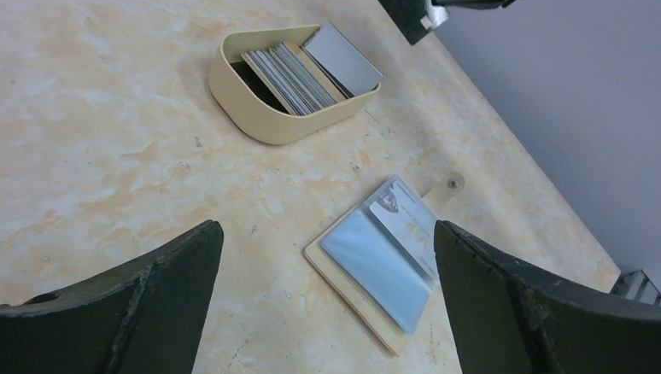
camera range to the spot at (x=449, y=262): 13.0 cm
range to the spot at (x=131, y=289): 8.1 cm
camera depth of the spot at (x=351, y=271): 28.3 cm
